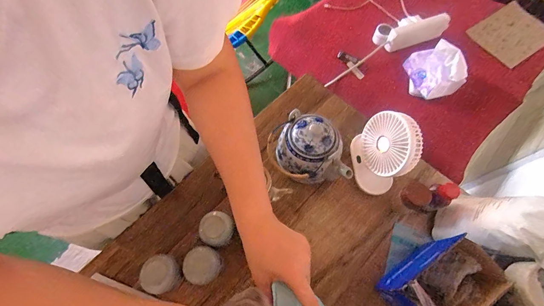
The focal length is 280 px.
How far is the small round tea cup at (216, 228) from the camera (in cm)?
50.8
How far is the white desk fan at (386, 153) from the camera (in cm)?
54.8
